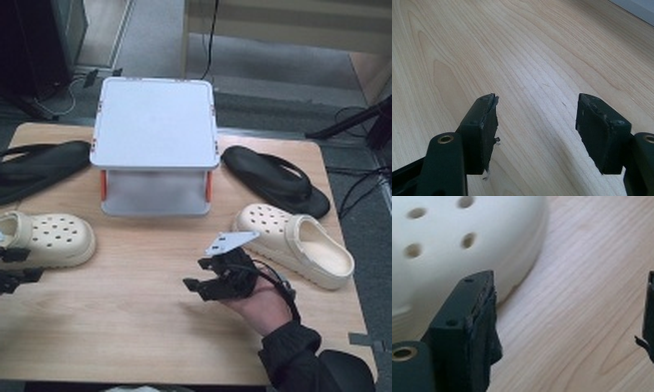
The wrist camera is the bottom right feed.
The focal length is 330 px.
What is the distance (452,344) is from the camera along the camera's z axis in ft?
0.232

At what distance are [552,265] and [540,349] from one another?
0.187 feet

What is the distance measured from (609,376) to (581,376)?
1.7 cm

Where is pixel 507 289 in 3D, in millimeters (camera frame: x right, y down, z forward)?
(-9, -3, 196)

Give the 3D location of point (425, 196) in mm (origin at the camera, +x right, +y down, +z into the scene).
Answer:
(-50, -50, 167)

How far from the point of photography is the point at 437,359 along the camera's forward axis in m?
0.072

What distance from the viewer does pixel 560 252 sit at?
0.219 meters

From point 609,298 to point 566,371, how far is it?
0.057 m

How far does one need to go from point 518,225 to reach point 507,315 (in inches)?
2.26

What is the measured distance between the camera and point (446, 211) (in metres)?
0.164

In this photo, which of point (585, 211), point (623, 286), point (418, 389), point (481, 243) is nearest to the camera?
point (418, 389)

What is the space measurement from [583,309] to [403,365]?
0.501ft

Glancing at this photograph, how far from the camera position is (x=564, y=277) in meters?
0.213

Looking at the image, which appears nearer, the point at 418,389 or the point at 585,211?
the point at 418,389

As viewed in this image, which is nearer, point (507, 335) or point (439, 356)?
point (439, 356)

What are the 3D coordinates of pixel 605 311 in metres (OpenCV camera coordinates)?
(0.053, 0.012, 0.206)

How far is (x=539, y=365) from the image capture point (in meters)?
0.190

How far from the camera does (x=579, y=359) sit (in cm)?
19.3

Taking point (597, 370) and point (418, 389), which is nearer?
point (418, 389)

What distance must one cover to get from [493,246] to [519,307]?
0.053m

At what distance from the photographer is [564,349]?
0.195m

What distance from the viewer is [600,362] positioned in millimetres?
194

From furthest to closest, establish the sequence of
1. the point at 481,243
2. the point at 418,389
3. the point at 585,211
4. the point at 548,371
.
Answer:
the point at 585,211, the point at 548,371, the point at 481,243, the point at 418,389
